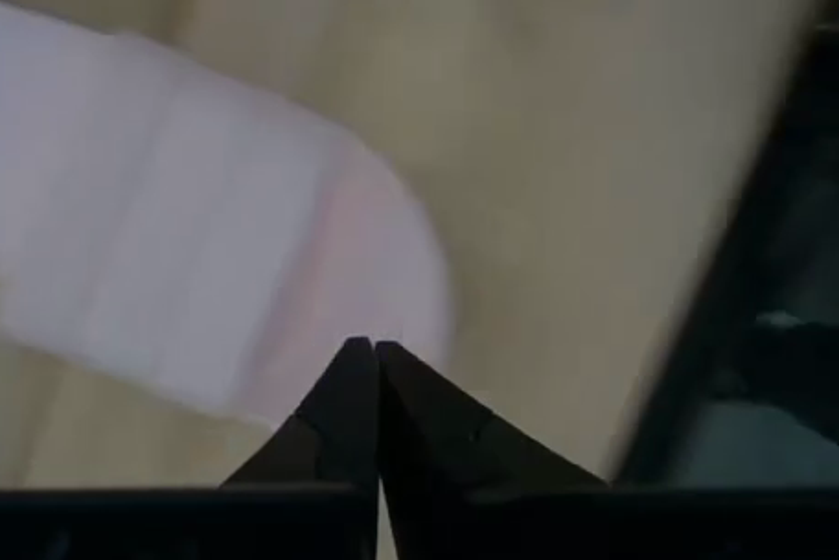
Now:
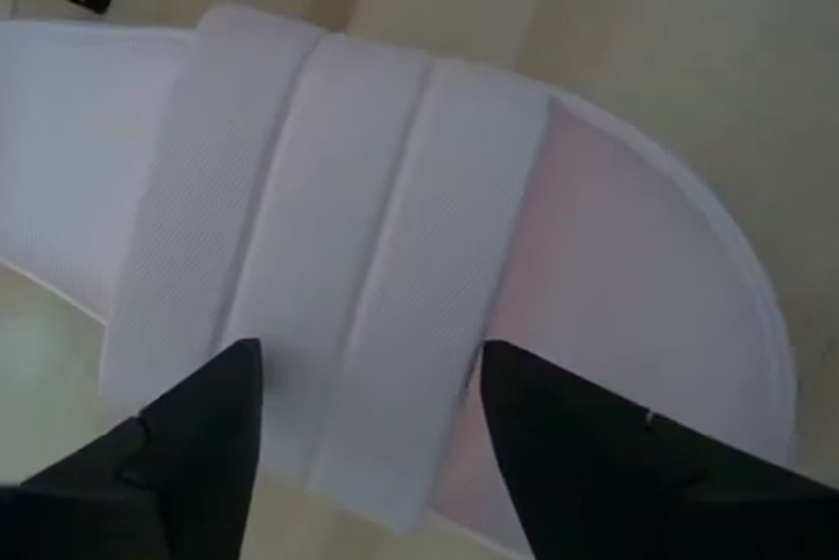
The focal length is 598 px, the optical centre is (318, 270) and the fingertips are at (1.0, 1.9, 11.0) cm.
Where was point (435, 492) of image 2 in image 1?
[236, 387]
